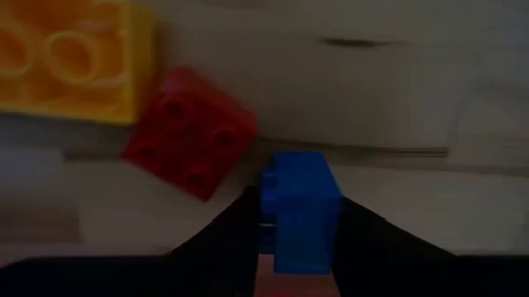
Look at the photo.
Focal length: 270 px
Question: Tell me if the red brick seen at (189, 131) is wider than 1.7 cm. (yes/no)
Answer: yes

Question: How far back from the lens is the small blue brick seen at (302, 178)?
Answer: approx. 8.6 cm

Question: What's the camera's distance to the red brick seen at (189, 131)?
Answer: approx. 8.0 cm

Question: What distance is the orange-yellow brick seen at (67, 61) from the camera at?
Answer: approx. 7.1 cm

